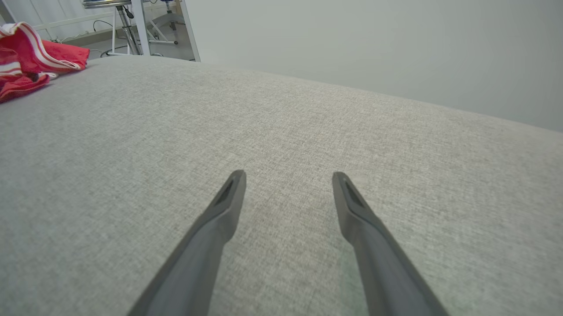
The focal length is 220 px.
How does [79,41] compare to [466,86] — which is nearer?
[466,86]

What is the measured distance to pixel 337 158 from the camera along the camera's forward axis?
142 millimetres

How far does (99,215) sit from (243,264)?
87mm

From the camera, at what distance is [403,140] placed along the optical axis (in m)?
0.158

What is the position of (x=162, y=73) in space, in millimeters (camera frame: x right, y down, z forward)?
(-165, -117, 296)

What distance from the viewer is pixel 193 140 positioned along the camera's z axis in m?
0.163

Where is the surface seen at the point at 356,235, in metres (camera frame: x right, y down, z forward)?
(0.027, 0.028, 0.077)

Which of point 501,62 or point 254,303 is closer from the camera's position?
point 254,303

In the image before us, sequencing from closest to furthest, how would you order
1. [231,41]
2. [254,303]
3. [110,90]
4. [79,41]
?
[254,303] < [110,90] < [231,41] < [79,41]

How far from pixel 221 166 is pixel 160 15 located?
291.5 cm

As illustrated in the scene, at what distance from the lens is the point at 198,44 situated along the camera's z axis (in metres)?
0.687

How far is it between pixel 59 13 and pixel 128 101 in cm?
317.9

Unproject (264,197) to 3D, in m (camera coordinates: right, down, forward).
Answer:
(-0.009, 0.022, 0.119)

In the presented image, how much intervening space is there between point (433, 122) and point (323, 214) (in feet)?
0.483

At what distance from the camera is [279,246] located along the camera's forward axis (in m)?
0.098

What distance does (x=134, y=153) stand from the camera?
0.153m

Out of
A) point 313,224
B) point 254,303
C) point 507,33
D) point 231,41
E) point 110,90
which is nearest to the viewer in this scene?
point 254,303

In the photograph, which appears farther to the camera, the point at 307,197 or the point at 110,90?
the point at 110,90

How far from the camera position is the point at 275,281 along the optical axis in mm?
87

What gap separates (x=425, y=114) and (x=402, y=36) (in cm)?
26.9

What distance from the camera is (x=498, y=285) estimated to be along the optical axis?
0.082 metres

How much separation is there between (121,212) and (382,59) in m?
0.473

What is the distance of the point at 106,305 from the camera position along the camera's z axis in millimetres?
82
